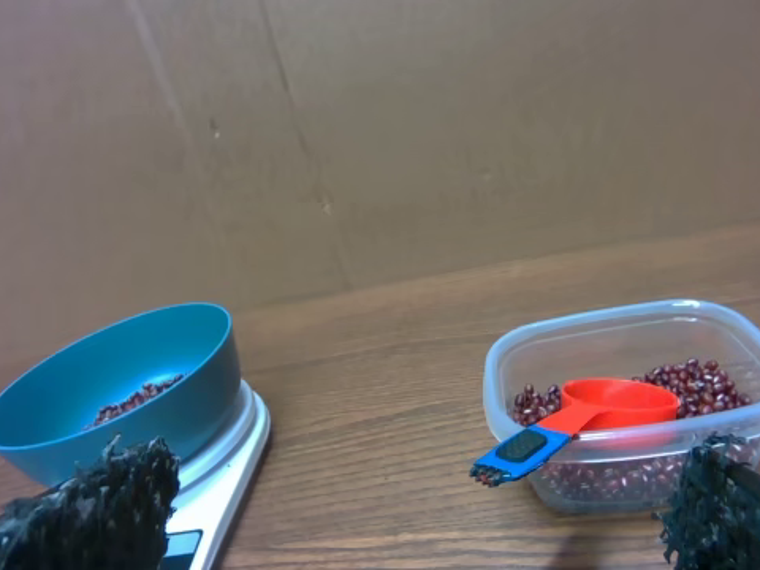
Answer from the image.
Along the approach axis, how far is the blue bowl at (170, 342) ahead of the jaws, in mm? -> 308 millimeters
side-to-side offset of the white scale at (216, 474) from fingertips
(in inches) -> 6 inches left
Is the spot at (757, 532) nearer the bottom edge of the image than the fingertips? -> Yes
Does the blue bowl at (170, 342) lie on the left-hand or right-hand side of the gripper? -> Left
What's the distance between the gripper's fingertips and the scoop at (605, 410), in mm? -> 199 millimeters
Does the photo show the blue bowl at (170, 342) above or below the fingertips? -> Above
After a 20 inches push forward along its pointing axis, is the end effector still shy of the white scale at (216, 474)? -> No
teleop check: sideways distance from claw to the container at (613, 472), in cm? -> 9 centimeters right
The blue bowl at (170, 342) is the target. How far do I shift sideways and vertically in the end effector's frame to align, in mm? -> 228 millimeters left, 161 millimeters down
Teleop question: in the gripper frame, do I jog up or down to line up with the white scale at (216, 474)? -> Down
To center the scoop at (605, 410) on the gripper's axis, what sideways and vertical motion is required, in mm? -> 90 millimeters right, 101 millimeters down
